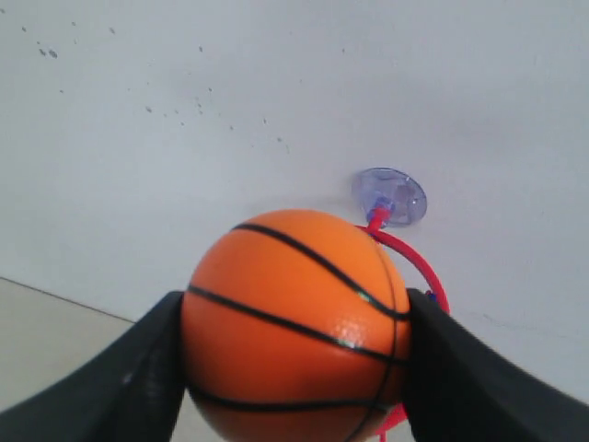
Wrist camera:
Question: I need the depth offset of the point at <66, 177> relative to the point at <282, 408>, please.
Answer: Relative to the camera, the point at <66, 177> is deeper than the point at <282, 408> by 276 millimeters.

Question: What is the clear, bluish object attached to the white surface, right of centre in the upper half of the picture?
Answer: A suction cup

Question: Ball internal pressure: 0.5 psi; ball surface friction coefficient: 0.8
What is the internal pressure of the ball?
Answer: The ball's internal pressure is 0.5 psi.

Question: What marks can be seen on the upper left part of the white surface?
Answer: There are small dark specks scattered across it.

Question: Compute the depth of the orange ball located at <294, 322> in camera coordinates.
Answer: From the lens, the orange ball located at <294, 322> is about 88 millimeters away.

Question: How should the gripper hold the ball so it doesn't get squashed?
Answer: Grip gently from both sides

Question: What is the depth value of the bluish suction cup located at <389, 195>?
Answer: The z-distance from the camera to the bluish suction cup located at <389, 195> is 226 millimeters.

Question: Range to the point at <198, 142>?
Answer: The point at <198, 142> has a depth from the camera of 268 millimeters.

